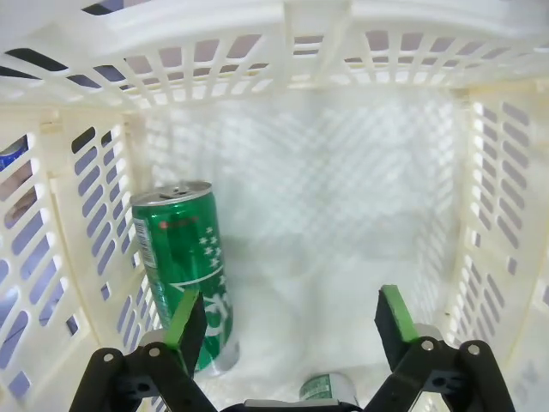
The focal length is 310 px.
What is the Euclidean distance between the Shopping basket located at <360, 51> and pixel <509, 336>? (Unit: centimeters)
17.3
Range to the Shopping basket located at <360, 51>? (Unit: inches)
3.9
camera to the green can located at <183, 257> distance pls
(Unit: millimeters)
166
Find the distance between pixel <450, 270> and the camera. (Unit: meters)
0.215
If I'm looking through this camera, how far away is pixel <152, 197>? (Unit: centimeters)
17.5
